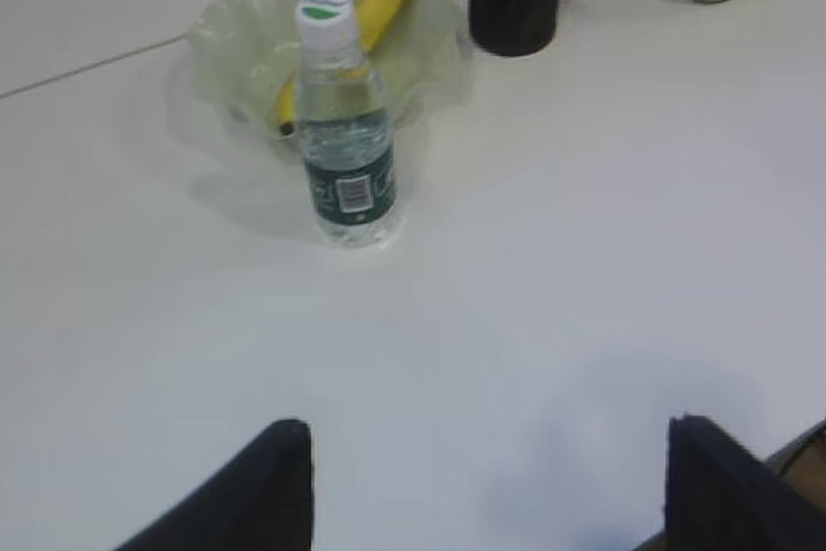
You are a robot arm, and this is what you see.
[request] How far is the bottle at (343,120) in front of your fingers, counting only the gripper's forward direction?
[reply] Approx. 36 cm.
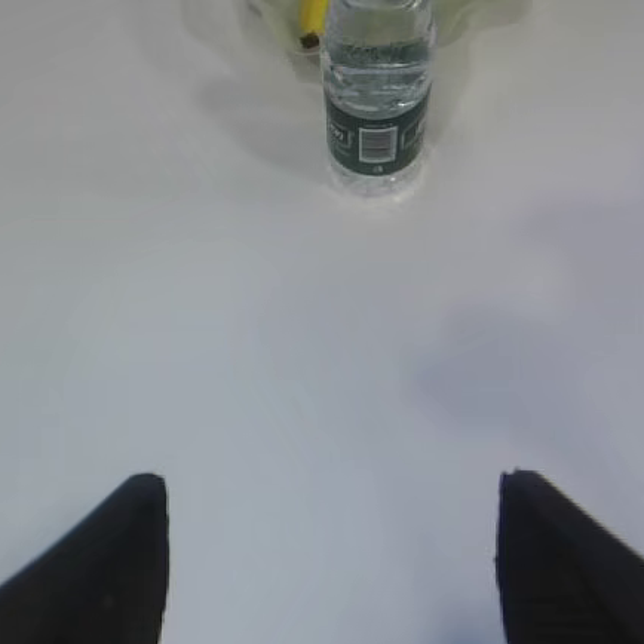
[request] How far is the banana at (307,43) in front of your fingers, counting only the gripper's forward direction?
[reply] Approx. 39 cm.
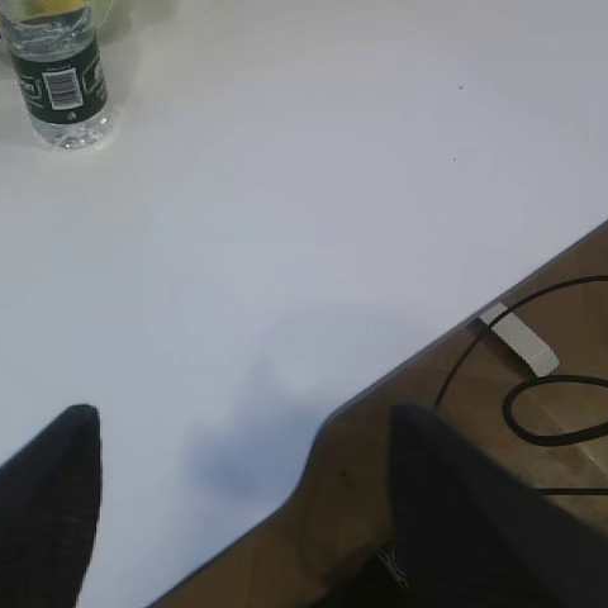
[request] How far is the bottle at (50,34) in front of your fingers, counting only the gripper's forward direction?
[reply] Approx. 32 cm.
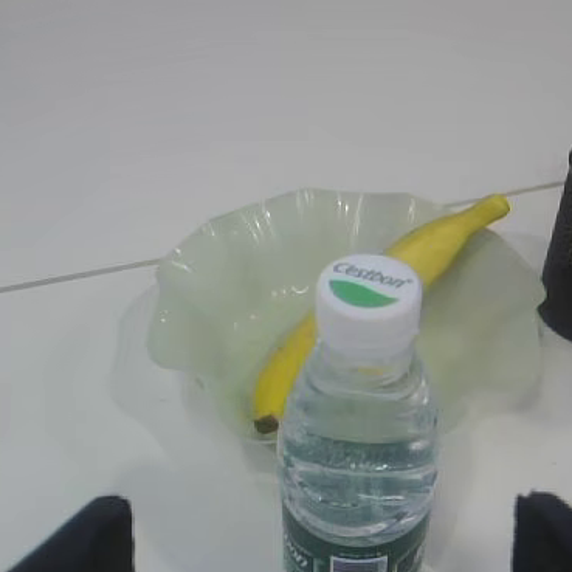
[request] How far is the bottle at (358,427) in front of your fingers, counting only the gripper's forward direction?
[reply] Approx. 12 cm.
